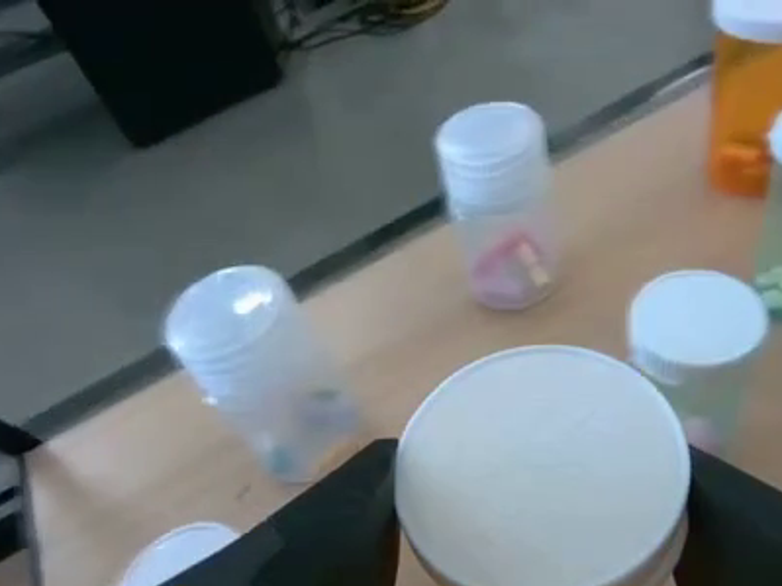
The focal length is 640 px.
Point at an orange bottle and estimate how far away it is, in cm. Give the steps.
Pixel: (547, 520)
Endpoints: (402, 525), (684, 525)
Size in pixels = 684 − 402 = 282 px
Actual size ≈ 3.8 cm
Distance from the camera = focal length × actual size ÷ size in pixels = 640 × 3.8 ÷ 282 = 8.6 cm
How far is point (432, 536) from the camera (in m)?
0.086
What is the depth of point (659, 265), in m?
0.229
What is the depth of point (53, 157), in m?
2.150
